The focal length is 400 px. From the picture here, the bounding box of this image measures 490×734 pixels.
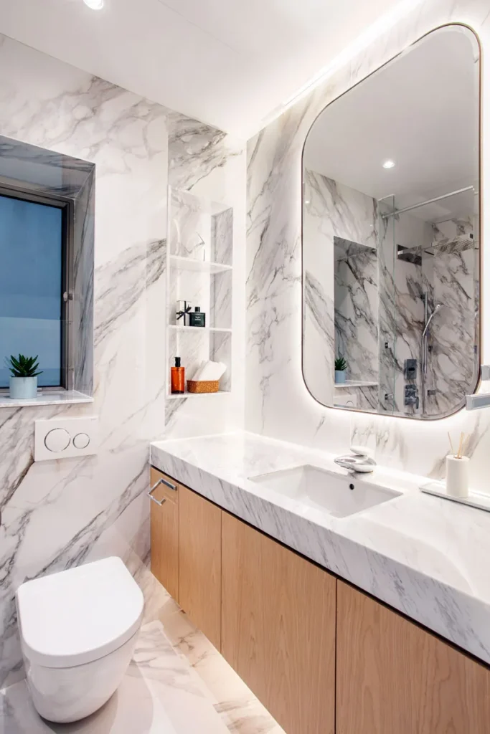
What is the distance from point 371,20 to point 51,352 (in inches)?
76.2

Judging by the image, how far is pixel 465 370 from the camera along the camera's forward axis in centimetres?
124

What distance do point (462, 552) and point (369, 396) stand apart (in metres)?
0.76

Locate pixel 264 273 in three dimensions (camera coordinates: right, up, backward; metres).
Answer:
(0.10, 0.49, -2.10)

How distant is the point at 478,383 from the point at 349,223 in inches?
31.5

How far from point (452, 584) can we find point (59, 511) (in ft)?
4.94

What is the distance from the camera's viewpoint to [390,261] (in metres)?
1.45

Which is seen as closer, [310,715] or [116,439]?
[310,715]

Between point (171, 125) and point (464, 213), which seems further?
point (171, 125)

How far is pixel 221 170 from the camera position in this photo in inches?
85.6

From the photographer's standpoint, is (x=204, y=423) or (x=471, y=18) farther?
(x=204, y=423)

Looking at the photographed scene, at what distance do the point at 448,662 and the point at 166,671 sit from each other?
1344 mm

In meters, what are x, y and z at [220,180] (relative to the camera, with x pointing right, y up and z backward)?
(-0.13, 1.00, -2.17)

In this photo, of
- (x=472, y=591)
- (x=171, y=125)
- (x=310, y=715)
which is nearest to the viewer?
(x=472, y=591)

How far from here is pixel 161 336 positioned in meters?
1.94

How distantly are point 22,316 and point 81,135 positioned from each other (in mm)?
858

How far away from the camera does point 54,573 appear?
1611mm

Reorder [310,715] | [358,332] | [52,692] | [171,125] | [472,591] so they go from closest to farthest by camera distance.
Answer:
[472,591]
[310,715]
[52,692]
[358,332]
[171,125]

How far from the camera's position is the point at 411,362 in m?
1.39

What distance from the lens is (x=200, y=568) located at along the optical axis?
149 cm

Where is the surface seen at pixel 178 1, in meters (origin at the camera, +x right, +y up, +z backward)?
(-0.23, 1.25, -1.39)

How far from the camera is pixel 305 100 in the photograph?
185cm

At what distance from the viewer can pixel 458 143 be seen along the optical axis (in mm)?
1258
